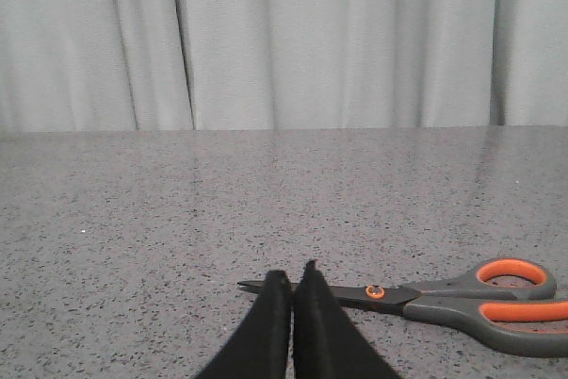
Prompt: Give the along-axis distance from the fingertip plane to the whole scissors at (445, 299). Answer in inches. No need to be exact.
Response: About 5 inches.

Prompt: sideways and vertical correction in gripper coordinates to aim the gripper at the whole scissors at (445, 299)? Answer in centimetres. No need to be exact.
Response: It's 8 centimetres to the right and 8 centimetres down.

